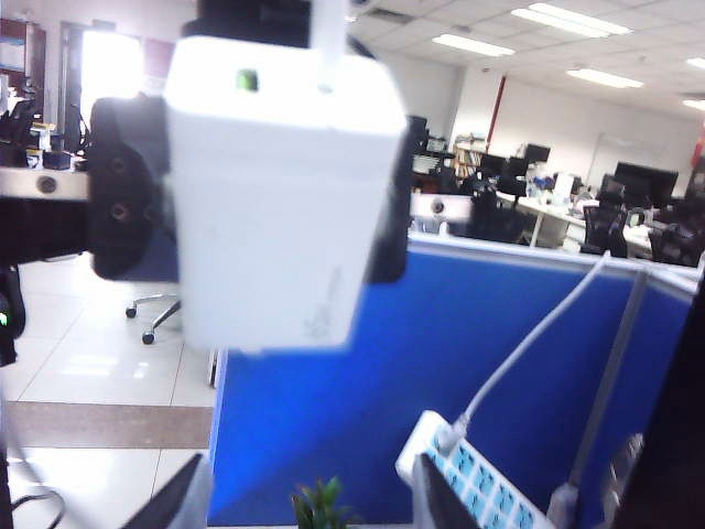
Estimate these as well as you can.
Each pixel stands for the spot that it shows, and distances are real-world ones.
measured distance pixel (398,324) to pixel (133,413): 74 inches
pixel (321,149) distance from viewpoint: 4 inches
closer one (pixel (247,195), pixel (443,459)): pixel (247,195)
